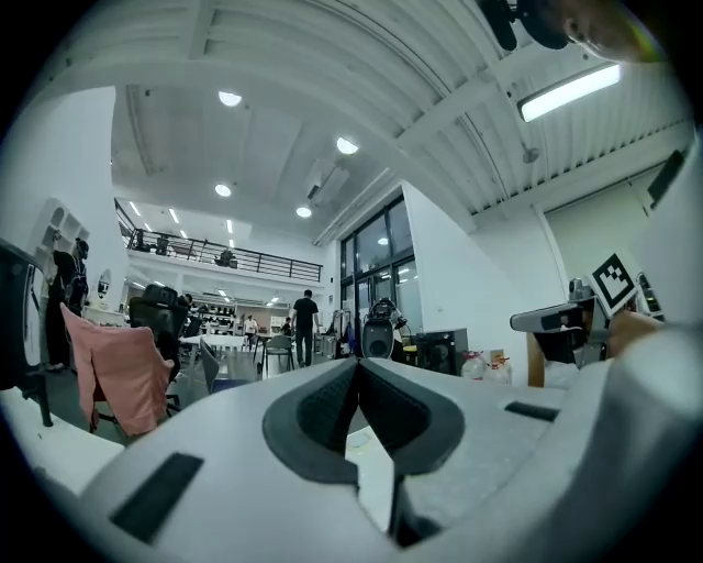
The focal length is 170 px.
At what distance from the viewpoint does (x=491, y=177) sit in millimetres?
1520

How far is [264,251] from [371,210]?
13.978 ft

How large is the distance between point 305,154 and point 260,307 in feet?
18.235

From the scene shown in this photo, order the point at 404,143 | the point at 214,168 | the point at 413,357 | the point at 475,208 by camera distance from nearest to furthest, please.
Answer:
the point at 404,143 < the point at 475,208 < the point at 413,357 < the point at 214,168

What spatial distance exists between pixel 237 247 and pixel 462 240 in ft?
22.537

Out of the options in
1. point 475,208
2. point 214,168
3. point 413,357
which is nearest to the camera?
point 475,208

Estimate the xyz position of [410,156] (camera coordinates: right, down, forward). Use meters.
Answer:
(0.521, -1.125, 1.275)

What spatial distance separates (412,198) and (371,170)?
6.476 feet

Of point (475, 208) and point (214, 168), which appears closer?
point (475, 208)

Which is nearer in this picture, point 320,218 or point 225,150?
point 225,150

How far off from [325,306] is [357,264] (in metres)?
2.026

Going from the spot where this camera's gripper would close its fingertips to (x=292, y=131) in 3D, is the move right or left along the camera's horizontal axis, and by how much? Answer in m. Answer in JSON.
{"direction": "left", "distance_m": 1.615}

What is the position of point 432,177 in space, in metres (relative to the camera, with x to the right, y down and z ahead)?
(0.821, -1.061, 1.476)

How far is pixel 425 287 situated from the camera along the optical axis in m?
2.997

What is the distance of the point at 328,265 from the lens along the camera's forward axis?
257.51 inches

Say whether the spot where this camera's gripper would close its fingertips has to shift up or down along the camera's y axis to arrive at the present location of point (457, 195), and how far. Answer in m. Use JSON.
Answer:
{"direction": "up", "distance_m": 1.210}

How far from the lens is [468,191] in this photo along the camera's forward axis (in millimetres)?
1828

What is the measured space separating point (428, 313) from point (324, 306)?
426.1 cm

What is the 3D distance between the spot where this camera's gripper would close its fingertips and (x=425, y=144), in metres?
1.940

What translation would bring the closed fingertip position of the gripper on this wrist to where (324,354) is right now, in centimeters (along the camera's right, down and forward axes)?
(-90.4, 229.7, 476.1)

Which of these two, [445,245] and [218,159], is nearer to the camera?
[445,245]

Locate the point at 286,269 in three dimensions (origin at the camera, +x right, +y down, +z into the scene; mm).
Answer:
(-2586, -362, 6118)

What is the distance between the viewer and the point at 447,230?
2.773 meters

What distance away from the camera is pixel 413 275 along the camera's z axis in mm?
3717

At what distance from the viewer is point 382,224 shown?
4869 mm

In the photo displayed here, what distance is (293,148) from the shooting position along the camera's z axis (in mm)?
3868

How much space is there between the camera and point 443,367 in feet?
5.824
